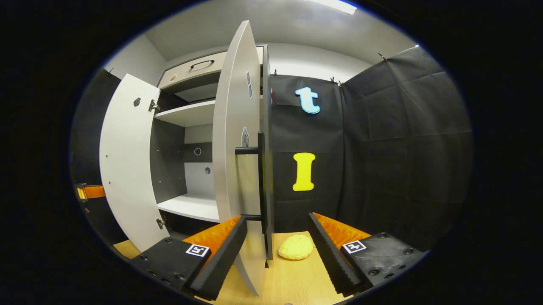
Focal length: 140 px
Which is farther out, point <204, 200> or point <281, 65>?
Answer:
point <281, 65>
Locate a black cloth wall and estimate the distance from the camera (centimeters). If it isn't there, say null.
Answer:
<382, 148>, 66.4 centimetres
